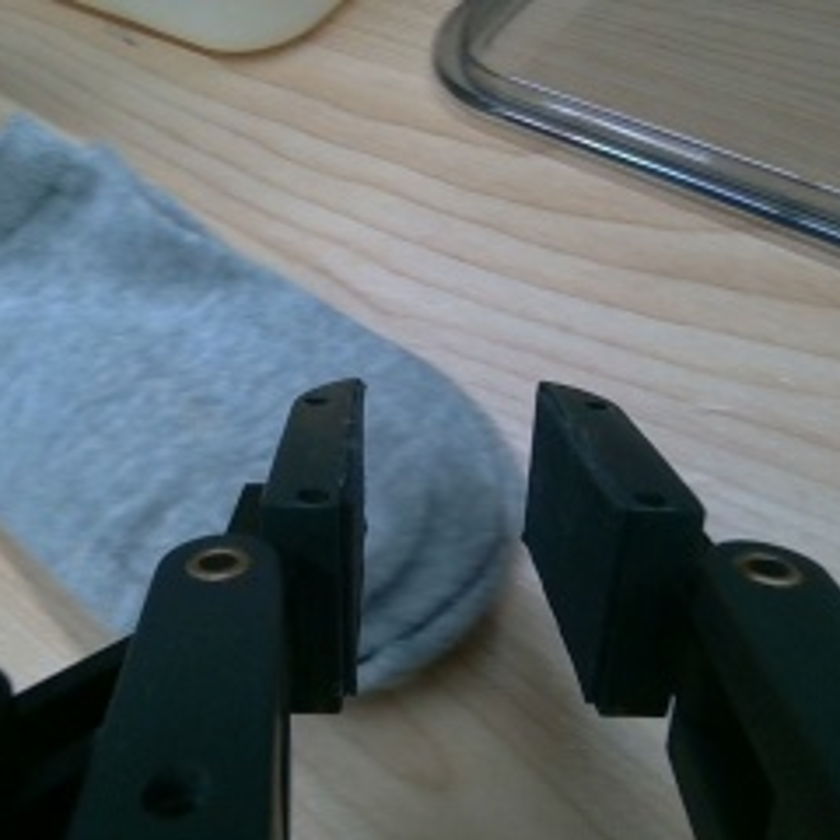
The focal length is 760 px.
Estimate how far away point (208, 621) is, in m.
0.061
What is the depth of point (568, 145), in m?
0.176
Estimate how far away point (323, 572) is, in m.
0.073
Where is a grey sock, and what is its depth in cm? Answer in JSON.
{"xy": [29, 327], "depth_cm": 16.3}
